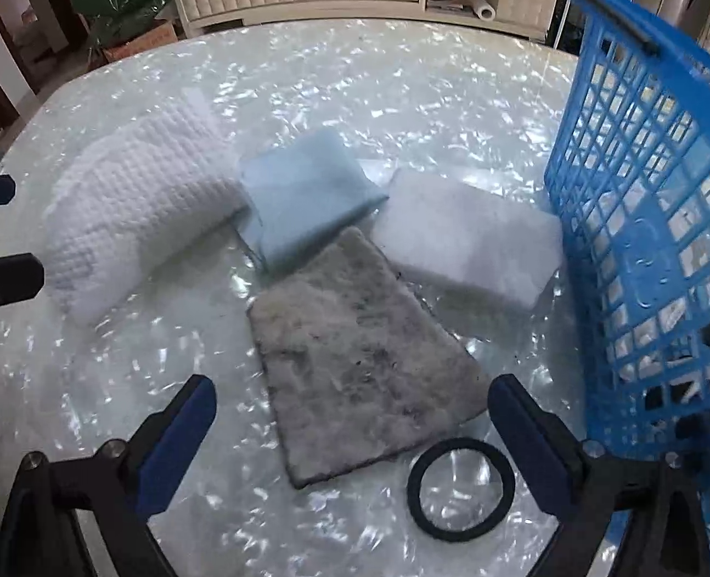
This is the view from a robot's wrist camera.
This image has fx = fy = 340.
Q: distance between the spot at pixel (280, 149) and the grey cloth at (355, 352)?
About 133 mm, straight-line.

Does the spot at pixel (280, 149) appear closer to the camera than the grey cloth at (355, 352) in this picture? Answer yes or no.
no

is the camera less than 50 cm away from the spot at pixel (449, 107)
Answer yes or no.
yes

